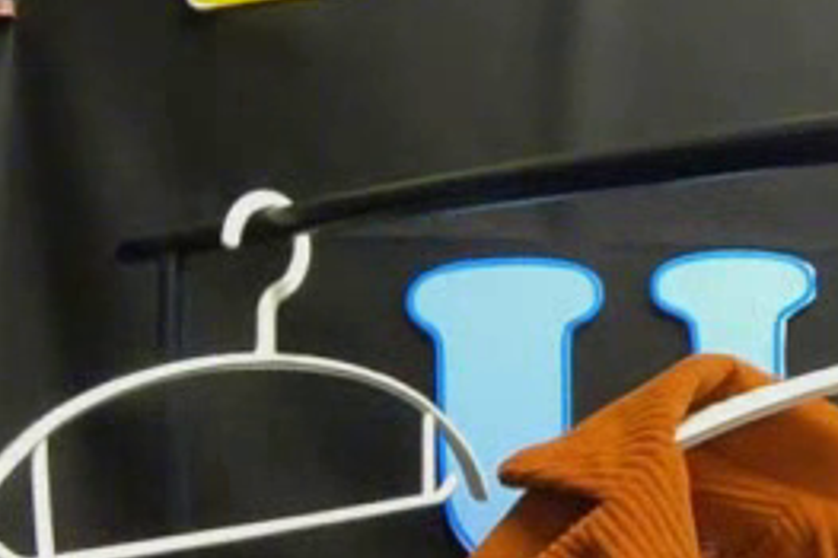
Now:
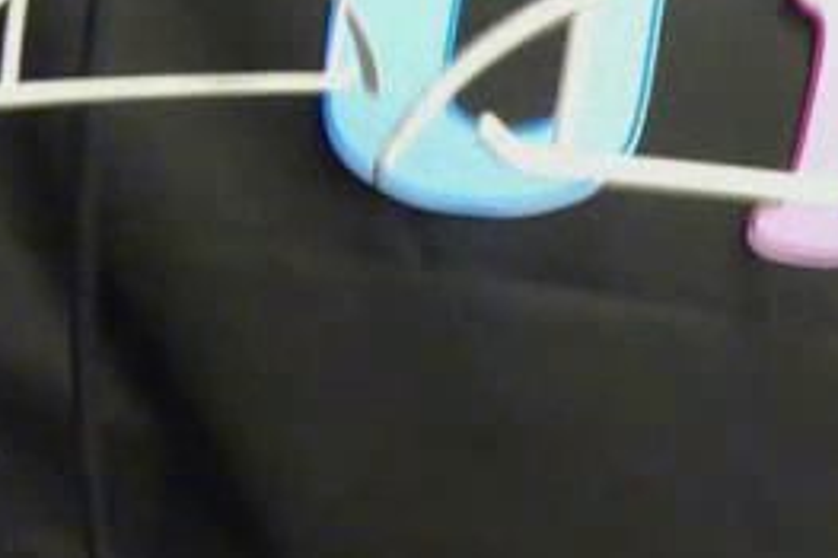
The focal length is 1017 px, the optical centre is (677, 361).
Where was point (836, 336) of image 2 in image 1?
out of view
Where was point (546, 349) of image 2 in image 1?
out of view
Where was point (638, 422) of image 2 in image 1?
out of view
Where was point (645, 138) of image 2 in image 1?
hidden
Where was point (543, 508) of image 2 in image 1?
out of view
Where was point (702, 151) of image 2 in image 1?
out of view
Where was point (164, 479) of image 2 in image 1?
out of view
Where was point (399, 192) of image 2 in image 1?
out of view
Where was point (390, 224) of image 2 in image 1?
out of view
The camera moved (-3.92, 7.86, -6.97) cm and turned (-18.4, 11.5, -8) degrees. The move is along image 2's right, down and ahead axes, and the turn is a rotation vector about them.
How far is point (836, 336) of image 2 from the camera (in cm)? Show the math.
In image 1: out of view, so can't triangulate
Estimated depth ≈ 94.0 cm
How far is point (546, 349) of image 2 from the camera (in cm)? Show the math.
In image 1: out of view, so can't triangulate
Estimated depth ≈ 92.7 cm
